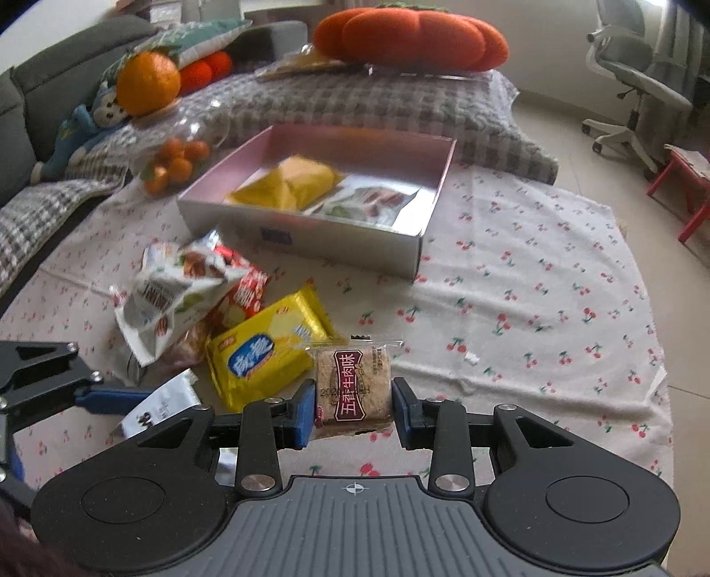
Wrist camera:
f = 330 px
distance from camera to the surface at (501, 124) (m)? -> 0.359 meters
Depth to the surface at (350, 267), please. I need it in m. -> 0.273 meters
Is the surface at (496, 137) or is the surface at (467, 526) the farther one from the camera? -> the surface at (496, 137)
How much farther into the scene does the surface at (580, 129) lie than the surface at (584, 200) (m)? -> 1.026 meters
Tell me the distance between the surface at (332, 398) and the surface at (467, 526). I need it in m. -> 0.085 meters
